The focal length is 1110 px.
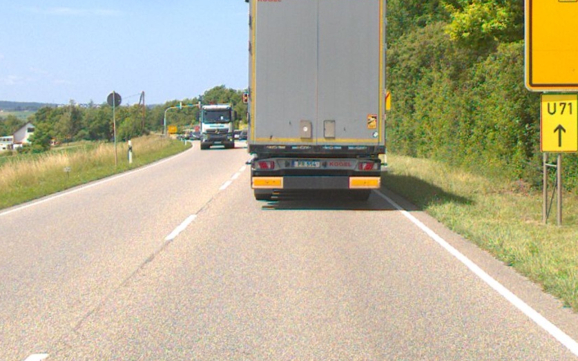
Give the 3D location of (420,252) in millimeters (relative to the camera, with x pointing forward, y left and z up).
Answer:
(13815, -1628, -854)

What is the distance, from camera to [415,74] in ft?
158

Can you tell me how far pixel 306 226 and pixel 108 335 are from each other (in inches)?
357

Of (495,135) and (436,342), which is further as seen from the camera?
(495,135)

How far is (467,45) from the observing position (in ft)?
120

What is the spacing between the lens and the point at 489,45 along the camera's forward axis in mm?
36286

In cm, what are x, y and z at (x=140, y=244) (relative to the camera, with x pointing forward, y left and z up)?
(1486, 195, -79)

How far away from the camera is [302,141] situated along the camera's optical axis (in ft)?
65.0

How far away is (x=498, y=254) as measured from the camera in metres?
13.6

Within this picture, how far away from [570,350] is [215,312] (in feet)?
9.99

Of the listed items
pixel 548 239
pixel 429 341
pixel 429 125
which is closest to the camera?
pixel 429 341

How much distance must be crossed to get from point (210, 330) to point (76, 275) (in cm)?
368

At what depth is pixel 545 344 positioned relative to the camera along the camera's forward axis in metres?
8.01

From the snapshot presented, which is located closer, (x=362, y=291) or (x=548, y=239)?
(x=362, y=291)

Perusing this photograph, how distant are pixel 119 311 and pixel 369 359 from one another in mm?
2744

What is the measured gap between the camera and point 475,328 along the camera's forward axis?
8709 millimetres

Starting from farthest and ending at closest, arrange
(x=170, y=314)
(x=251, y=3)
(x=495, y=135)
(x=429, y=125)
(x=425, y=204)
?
1. (x=429, y=125)
2. (x=495, y=135)
3. (x=425, y=204)
4. (x=251, y=3)
5. (x=170, y=314)

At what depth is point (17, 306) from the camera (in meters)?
9.88

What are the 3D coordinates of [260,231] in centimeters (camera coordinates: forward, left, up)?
(1644, 41, -71)

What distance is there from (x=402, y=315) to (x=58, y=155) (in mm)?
36313

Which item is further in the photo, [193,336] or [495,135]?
[495,135]

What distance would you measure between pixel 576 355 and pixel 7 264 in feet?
24.9

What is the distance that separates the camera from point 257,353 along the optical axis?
25.0 feet
